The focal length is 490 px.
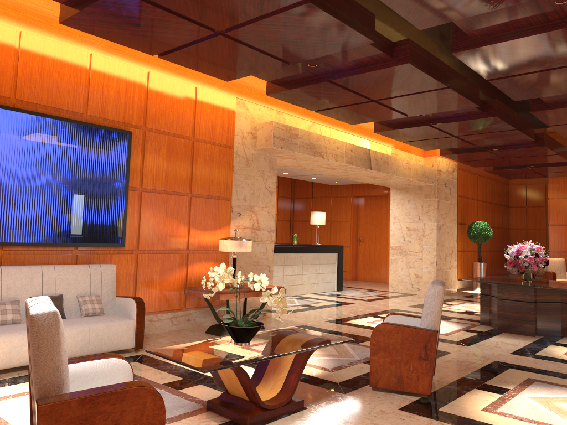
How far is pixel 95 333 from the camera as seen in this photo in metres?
5.02

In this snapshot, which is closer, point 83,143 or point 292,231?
point 83,143

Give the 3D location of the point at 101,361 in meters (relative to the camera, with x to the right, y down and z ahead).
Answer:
(-1.05, 0.97, 2.83)

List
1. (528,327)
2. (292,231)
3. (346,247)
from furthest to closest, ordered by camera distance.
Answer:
(292,231)
(346,247)
(528,327)

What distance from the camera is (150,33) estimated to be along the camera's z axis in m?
4.85

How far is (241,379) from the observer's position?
3.48 m

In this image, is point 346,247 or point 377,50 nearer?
point 377,50

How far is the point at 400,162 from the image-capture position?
36.0 feet

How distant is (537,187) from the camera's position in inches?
676

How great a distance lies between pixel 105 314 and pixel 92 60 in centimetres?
299

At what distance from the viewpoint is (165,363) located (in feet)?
16.3

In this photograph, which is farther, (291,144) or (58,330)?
(291,144)

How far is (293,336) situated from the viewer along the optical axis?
4150 millimetres

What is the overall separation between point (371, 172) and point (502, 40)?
5.77 m

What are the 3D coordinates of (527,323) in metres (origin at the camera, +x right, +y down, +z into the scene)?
(3.57, 1.91, 7.18)

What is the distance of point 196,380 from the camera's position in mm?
4452

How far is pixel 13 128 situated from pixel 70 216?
1117 millimetres

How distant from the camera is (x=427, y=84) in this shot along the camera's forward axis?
6.13 m

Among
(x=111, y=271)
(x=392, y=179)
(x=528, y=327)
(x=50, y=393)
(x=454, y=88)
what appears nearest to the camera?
(x=50, y=393)

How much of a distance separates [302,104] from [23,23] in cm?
369

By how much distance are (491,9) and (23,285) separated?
200 inches

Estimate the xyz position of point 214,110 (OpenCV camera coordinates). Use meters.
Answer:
(-1.03, -1.23, 7.31)

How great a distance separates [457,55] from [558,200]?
11709 millimetres
